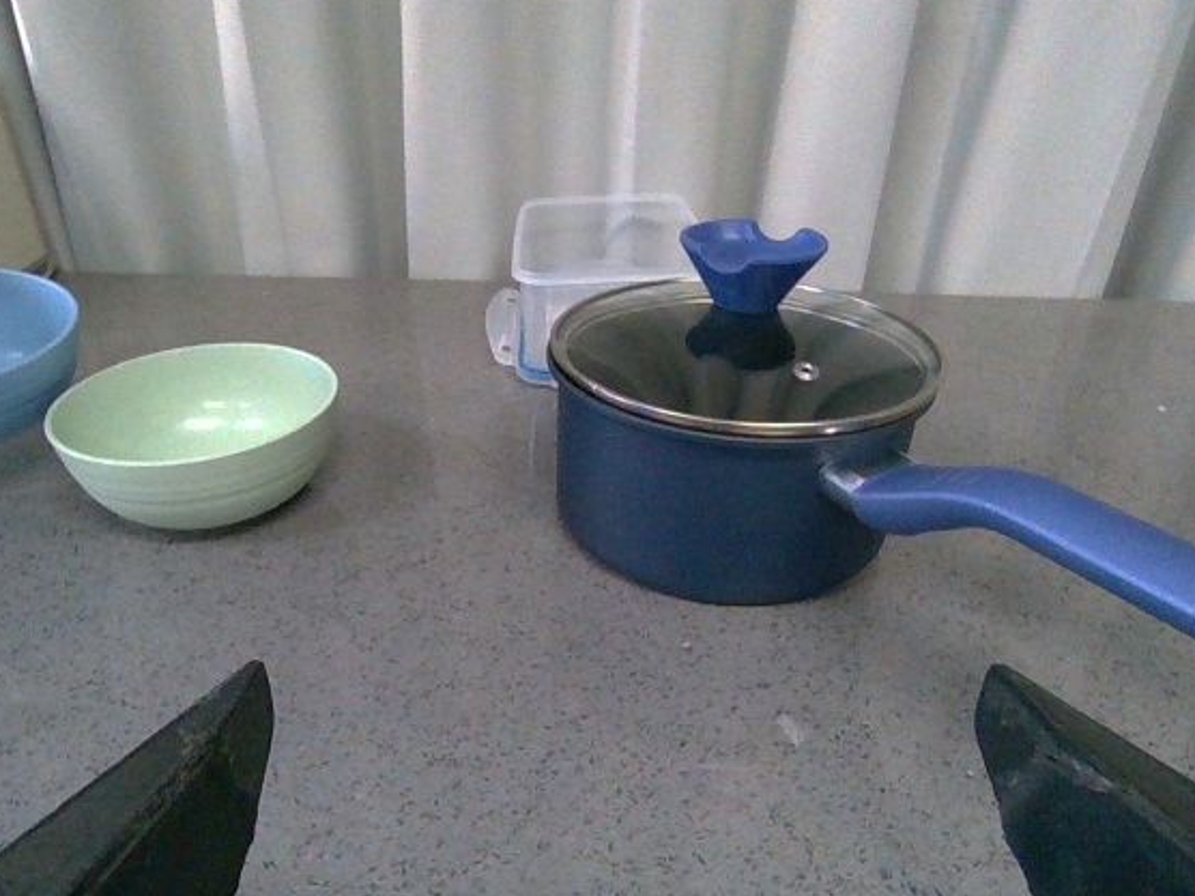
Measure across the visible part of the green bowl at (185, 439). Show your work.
True size ≈ 12.6 cm
Edges: (48, 437), (332, 437)
Apparent size = 332 - 48 = 284 px
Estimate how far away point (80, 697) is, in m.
0.323
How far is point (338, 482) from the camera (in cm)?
45.7
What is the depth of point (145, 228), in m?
0.760
